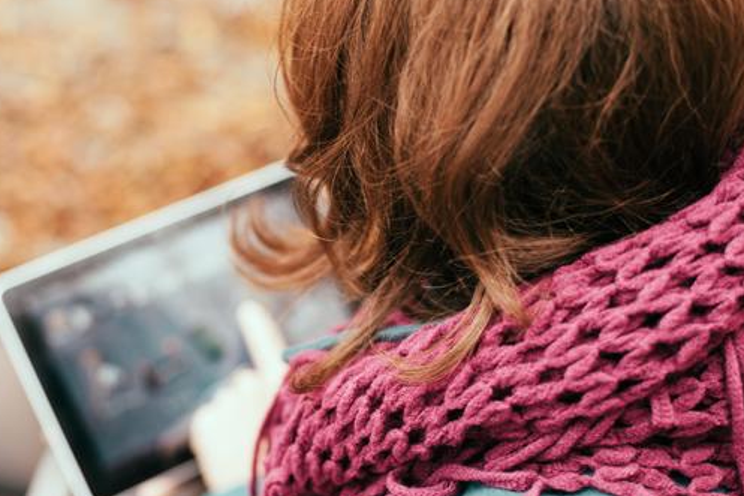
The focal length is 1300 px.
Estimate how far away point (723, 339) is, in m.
0.556
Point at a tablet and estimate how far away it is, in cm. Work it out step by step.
Location: (141, 333)
Endpoints: (42, 429), (291, 180)
Span in the image = √((291 - 42)² + (429 - 180)²) = 352 px
Physical span ≈ 22.0 cm
Distance = focal length · physical span / span in the image = 1300 · 22.0 / 352 = 81.2 cm
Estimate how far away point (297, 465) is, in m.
0.628
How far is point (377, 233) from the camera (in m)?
0.623
